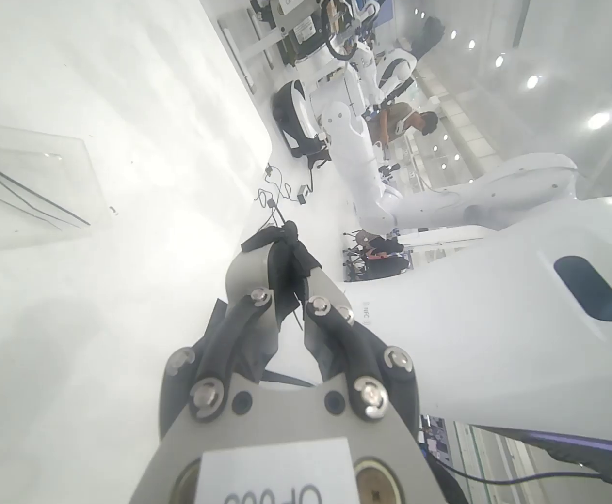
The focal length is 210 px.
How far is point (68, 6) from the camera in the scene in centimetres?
23.8

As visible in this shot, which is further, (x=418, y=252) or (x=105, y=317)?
(x=418, y=252)

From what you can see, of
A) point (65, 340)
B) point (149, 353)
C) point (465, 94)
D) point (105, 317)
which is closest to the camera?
point (65, 340)

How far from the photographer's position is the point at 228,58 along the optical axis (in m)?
0.520

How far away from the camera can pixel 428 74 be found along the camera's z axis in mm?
5605

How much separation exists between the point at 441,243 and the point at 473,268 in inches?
201.34

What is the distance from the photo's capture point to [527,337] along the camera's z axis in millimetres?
242

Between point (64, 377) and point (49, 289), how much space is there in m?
0.089

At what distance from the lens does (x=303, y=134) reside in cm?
224.2

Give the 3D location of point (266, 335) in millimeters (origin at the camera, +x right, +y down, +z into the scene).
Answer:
(-17, 35, 91)

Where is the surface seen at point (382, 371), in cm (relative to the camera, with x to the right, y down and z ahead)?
(2.5, 3.9, 7.4)

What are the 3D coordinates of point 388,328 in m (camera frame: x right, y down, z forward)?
(0.117, 0.110, 0.320)

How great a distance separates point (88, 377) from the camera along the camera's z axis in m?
0.218

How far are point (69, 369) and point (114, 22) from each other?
45.1 centimetres

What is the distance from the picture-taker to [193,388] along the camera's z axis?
6.0 cm

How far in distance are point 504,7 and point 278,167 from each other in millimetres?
5323

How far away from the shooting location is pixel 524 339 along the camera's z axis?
24.3 cm

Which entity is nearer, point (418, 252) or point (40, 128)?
point (40, 128)

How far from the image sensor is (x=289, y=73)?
2747 millimetres

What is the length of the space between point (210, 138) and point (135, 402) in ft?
1.489

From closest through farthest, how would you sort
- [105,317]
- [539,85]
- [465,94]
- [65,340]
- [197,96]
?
1. [65,340]
2. [105,317]
3. [197,96]
4. [539,85]
5. [465,94]

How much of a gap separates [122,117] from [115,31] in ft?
0.419

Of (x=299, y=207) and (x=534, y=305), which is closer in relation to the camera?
(x=534, y=305)
